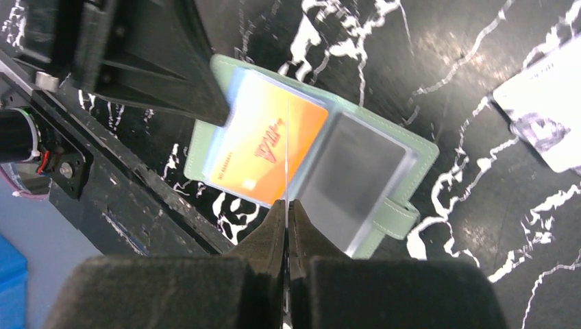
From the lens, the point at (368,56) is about 19.2 centimeters away.
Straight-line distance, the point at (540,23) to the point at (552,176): 8.2 centimeters.
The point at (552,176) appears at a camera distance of 16.4 centimeters.
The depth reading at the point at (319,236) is 9.7 centimeters.
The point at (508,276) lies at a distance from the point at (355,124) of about 13.5 centimeters.
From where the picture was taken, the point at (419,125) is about 18.8 centimeters away.
